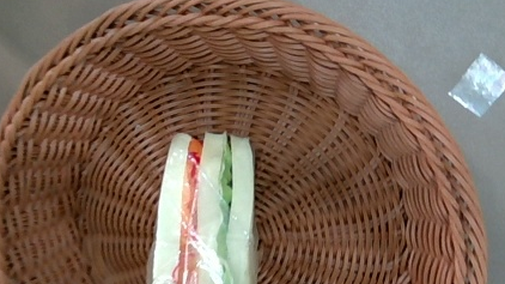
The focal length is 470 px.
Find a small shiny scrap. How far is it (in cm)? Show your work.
Location: (480, 83)
Opposite edges: (464, 107), (498, 64)
Apparent size = sqrt((498 - 464)^2 + (107 - 64)^2) = 55 px
Physical size ≈ 2.9 cm
Depth = focal length * physical size / apparent size = 470 * 2.9 / 55 = 24.8 cm
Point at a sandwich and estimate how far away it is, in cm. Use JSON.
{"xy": [204, 275], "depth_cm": 21.8}
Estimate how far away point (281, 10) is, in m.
0.23
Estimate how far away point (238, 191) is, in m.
0.24
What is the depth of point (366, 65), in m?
0.22
